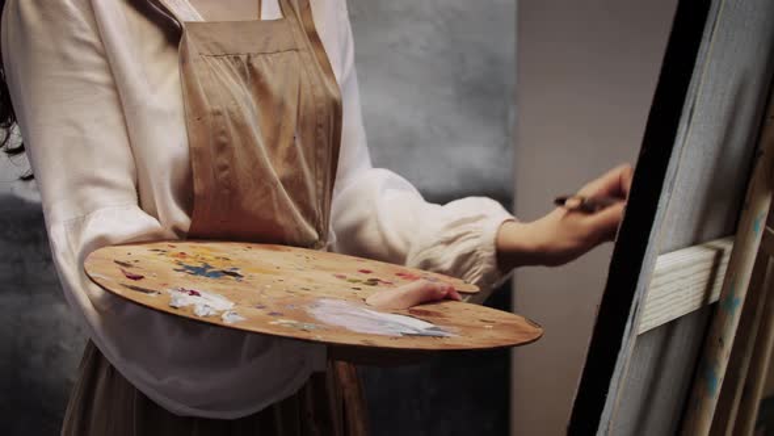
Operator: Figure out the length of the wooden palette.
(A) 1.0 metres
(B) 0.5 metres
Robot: B
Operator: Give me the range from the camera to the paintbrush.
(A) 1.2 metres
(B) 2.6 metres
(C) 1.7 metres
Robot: C
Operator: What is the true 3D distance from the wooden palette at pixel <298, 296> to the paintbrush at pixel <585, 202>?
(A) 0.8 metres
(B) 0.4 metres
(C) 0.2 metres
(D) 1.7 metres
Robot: B
